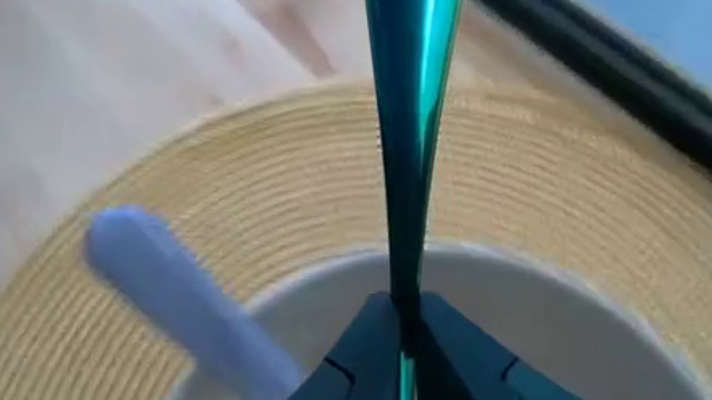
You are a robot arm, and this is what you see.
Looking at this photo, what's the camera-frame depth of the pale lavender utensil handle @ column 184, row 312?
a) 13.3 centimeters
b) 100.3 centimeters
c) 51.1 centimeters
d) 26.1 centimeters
a)
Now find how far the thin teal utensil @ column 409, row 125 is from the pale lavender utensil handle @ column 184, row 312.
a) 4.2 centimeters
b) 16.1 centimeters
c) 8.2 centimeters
c)
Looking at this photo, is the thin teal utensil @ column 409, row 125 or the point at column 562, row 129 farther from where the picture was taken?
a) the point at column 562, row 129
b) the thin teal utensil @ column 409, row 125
a)
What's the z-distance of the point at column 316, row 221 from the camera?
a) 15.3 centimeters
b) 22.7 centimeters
b)
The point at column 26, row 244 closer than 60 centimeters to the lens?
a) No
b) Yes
b)
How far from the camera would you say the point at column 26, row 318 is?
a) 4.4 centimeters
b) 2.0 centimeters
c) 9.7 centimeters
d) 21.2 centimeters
d)
